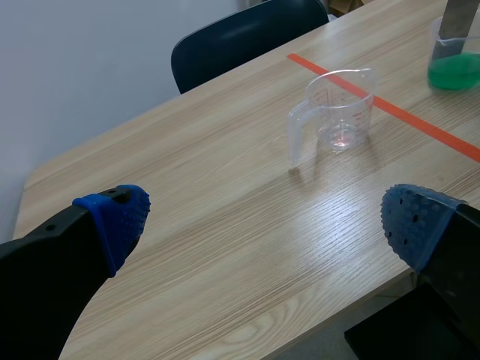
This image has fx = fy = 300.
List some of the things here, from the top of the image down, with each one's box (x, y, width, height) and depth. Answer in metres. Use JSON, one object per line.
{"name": "dark chair", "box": [172, 0, 156, 93], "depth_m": 0.763}
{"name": "cup with green liquid", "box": [428, 12, 52, 78], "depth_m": 0.417}
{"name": "red tape strip", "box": [288, 53, 192, 110], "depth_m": 0.371}
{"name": "clear plastic measuring cup", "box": [288, 69, 88, 98], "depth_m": 0.442}

